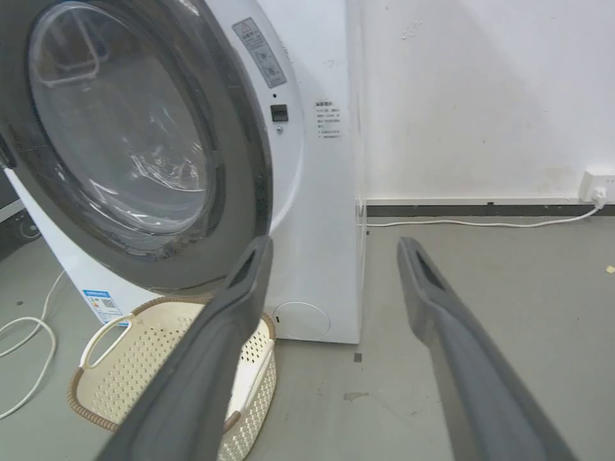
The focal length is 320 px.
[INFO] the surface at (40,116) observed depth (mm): 482
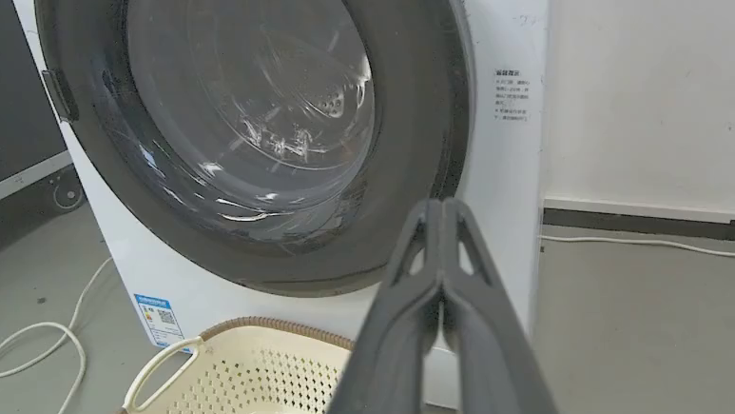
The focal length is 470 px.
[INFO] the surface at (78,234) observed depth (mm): 1309
